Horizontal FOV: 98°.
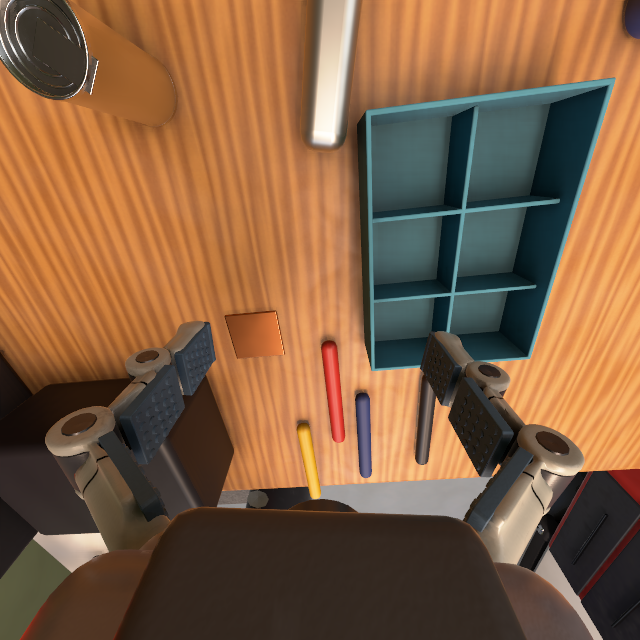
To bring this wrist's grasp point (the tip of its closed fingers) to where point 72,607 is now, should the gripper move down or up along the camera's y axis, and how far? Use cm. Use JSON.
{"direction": "down", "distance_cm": 2.4}

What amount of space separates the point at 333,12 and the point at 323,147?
0.196 ft

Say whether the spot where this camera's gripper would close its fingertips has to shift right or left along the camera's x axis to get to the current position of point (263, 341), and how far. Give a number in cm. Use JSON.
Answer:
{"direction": "left", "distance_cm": 5.5}

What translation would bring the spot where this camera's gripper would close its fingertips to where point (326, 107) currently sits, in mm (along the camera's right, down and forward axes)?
(4, -137, 22)

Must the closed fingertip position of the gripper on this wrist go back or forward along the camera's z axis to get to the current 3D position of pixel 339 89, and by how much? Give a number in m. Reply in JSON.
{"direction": "forward", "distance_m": 0.019}

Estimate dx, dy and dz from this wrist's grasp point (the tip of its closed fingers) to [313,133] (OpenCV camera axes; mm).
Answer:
(-4, -126, 29)

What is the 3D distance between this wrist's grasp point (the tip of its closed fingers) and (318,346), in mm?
137

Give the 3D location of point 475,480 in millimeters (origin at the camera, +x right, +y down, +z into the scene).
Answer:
(915, 944, 1619)

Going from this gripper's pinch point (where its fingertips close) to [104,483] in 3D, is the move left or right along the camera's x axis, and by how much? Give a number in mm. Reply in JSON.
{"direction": "left", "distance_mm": 52}

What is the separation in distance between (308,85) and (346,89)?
0.02m

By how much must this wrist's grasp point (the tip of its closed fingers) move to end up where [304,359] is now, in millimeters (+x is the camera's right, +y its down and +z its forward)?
(-16, 28, 143)

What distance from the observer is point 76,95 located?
12.1 centimetres

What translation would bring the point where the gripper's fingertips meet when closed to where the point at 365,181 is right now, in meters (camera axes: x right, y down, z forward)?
(0.029, -0.099, 0.033)

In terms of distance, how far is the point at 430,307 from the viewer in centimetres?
25.1

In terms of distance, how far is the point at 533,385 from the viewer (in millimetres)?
296

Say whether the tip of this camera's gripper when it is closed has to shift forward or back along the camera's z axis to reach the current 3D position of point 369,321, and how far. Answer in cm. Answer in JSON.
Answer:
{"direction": "forward", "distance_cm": 7.6}

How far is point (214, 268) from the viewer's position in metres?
0.24

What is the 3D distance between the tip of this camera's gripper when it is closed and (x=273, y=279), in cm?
12.1

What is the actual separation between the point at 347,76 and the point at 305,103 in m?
0.03

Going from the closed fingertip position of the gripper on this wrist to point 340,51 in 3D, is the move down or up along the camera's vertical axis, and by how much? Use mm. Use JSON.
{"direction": "up", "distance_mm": 159}
